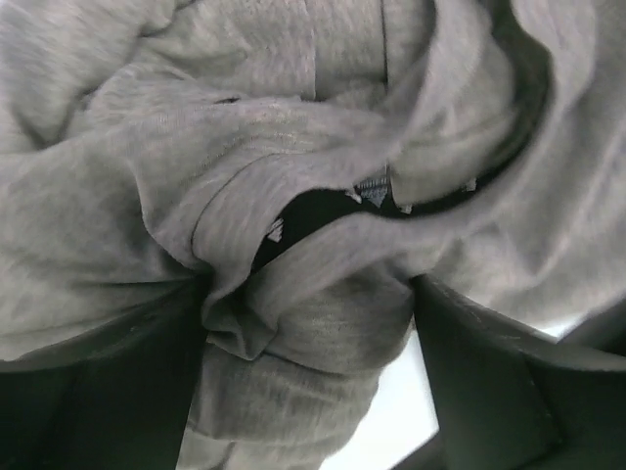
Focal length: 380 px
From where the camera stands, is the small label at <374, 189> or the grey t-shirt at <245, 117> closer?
grey t-shirt

